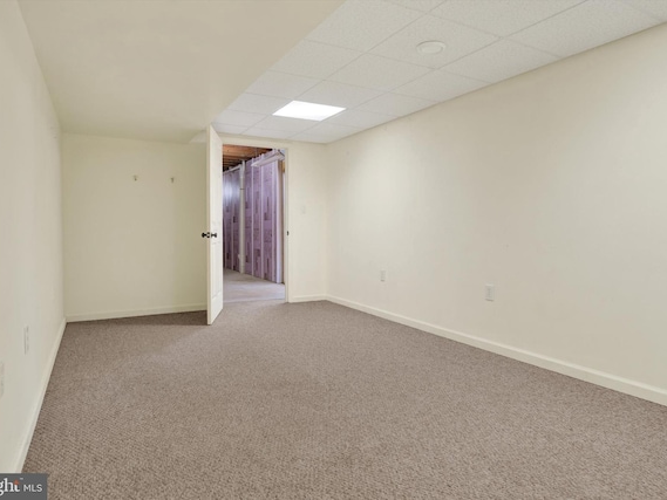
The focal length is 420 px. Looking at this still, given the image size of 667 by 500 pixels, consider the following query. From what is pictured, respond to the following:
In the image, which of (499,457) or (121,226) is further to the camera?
(121,226)

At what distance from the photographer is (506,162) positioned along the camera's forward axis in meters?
3.20

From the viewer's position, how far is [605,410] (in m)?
2.24

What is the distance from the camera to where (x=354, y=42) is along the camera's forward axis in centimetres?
254

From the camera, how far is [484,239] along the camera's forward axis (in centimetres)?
341

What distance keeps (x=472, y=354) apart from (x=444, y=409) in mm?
1122

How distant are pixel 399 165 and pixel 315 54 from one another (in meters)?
1.89

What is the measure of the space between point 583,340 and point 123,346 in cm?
352

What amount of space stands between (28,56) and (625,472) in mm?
3450

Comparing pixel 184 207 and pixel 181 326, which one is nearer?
pixel 181 326

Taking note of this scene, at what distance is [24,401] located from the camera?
6.30 feet

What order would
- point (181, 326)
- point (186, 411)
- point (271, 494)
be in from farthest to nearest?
point (181, 326)
point (186, 411)
point (271, 494)

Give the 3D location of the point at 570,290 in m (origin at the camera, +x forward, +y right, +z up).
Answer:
(2.78, 1.58, -0.27)

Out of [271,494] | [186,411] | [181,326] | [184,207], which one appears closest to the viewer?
[271,494]

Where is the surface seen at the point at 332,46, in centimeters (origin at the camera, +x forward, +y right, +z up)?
(259, -1, 125)

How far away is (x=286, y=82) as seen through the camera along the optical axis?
3.22 meters

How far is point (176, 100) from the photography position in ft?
11.3

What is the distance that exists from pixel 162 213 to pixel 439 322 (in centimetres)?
340

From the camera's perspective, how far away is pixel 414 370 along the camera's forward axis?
9.52 feet

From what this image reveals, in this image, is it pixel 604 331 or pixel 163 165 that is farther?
pixel 163 165

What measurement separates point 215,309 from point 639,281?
12.2 ft

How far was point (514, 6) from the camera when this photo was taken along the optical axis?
2.12m

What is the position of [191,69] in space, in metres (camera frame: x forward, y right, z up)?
(2.81, -0.94, 1.20)
